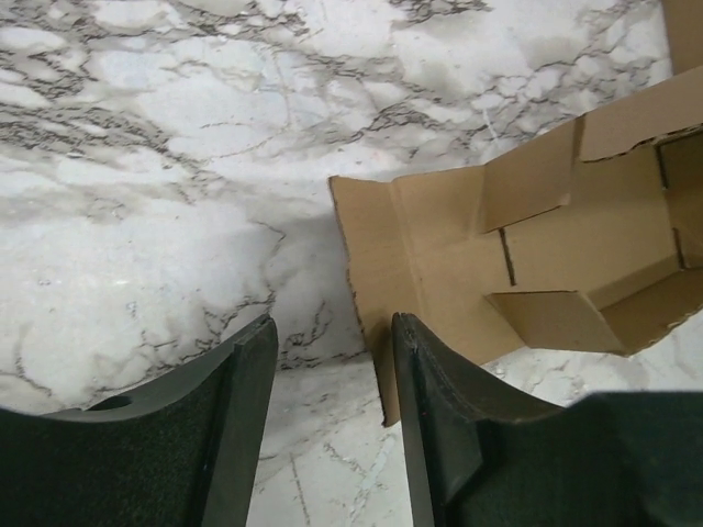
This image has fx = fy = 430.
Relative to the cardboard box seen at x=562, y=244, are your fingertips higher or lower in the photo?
lower

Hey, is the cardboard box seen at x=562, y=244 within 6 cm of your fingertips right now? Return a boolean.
false

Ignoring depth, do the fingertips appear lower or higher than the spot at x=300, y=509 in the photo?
higher

